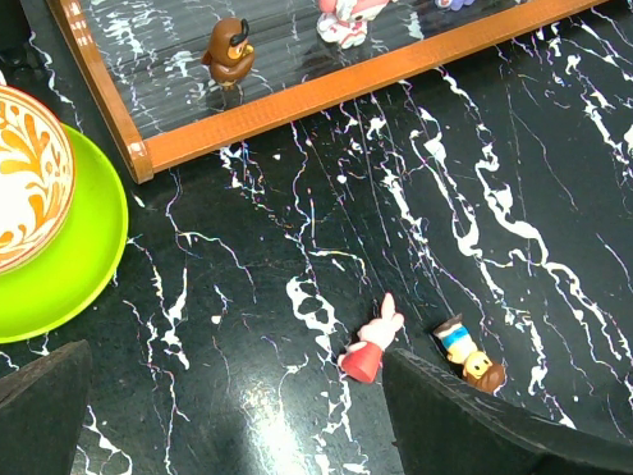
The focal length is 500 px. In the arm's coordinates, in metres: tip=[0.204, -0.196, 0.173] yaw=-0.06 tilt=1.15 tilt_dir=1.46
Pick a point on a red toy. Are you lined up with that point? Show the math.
Red toy: pixel (374, 350)
Going straight down, the gripper lands at: (210, 400)
Offset right in the picture ≈ 0.098 m
Offset up in the picture ≈ 0.030 m
Picture right, in the arm's axes = (cos(yaw), sin(yaw)) = (cos(-0.06), sin(-0.06)) = (0.998, -0.060)
Picture up, in the arm's axes = (-sin(yaw), cos(yaw)) = (0.060, 0.998)
Move = offset right × picture right + offset up × picture up = 0.098 × (0.998, -0.060) + 0.030 × (0.060, 0.998) = (0.100, 0.024) m
Goal = tip + move = (0.204, -0.196) + (0.100, 0.024) = (0.304, -0.172) m
Distance to move = √(0.100² + 0.024²) = 0.103 m
Lined up (within 0.02 m)? 0.103 ≥ 0.02, so no
